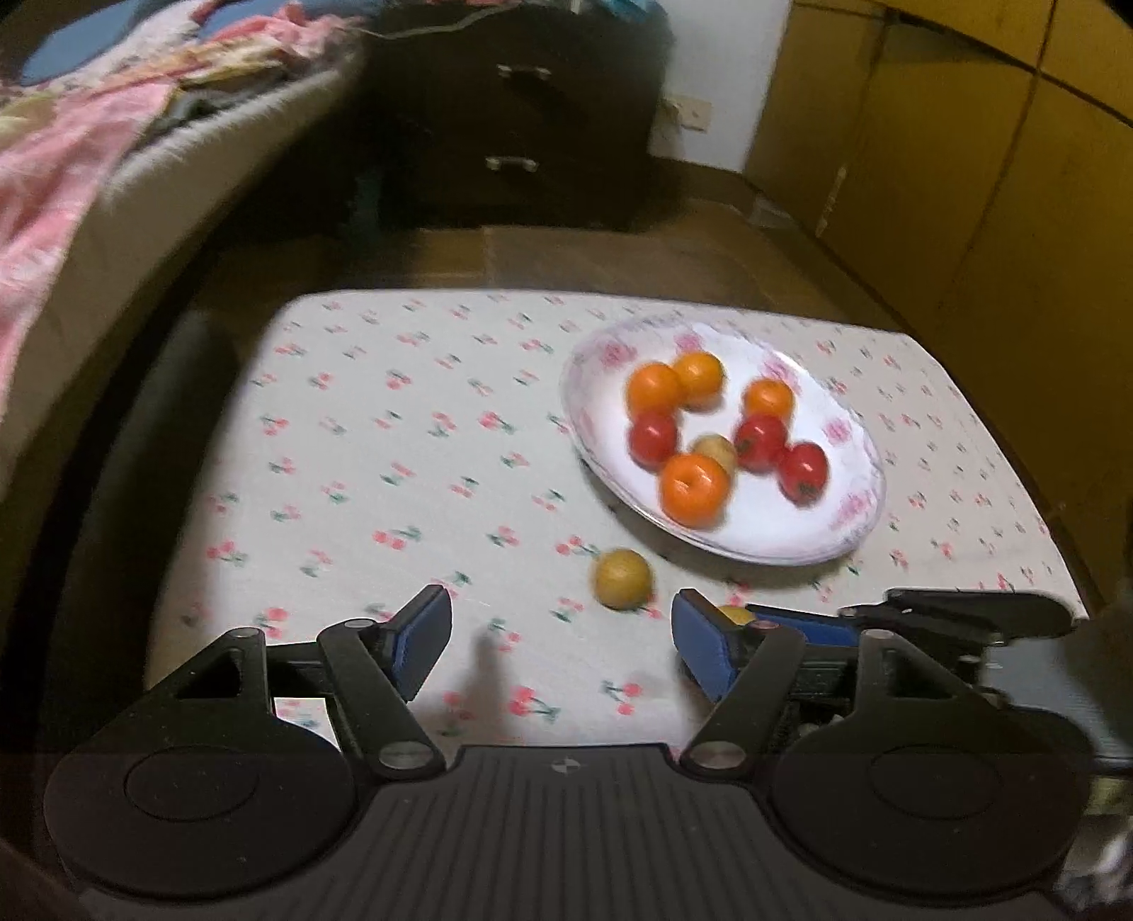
Prompt: Between the white flowered plate at x=761, y=526 and the image centre, which has the smaller pixel x-coordinate, the centre or the object?
Response: the centre

Prompt: If x were measured rightward from the left edge, which of the white flowered plate at x=761, y=526 and the image centre would have the higher x, the object or the centre?
Response: the object

